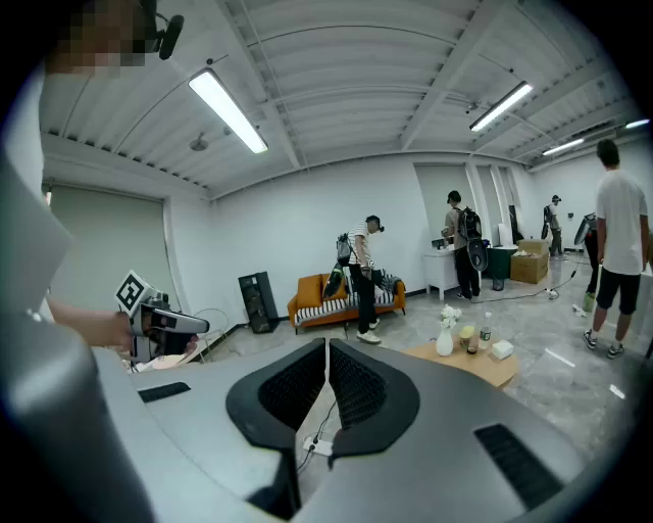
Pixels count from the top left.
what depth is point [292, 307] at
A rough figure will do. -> 2.1 m
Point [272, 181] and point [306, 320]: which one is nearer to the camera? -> point [306, 320]
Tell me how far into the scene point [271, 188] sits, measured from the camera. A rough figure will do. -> 2.5 m
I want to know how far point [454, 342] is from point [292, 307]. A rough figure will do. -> 1.9 m
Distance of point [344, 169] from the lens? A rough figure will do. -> 2.4 m
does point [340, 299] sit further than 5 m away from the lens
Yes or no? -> no
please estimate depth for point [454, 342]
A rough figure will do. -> 0.7 m
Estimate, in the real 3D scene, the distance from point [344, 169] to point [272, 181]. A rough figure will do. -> 1.3 m
